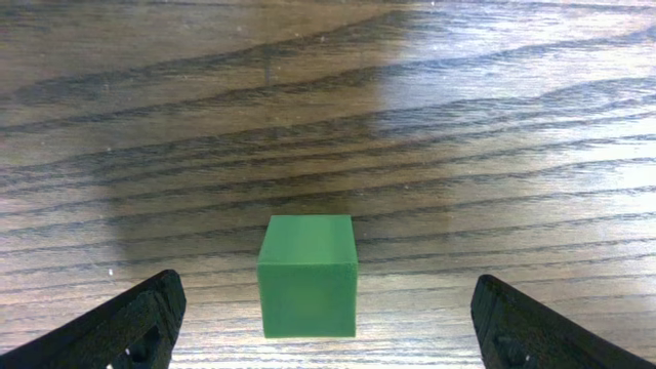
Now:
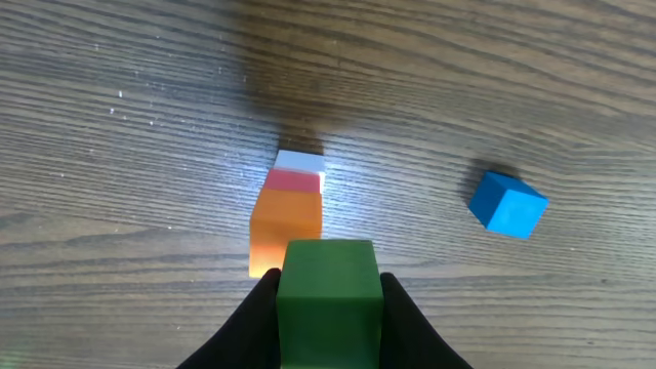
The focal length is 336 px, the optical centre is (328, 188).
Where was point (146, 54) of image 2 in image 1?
out of view
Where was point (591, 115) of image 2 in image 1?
out of view
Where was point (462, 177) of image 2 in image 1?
out of view
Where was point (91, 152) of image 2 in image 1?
out of view
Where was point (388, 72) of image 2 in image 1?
out of view
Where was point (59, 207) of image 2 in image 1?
out of view
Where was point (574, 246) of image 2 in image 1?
out of view
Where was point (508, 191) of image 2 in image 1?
out of view
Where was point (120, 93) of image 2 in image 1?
out of view
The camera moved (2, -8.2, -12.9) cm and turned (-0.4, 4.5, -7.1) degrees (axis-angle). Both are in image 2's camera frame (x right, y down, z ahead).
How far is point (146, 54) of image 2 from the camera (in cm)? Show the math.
Match in image 1: out of view, so can't triangulate
Depth by eye ≈ 16.6 cm
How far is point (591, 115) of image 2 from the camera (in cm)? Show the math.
Match in image 1: out of view, so can't triangulate
Depth by eye ≈ 18.7 cm
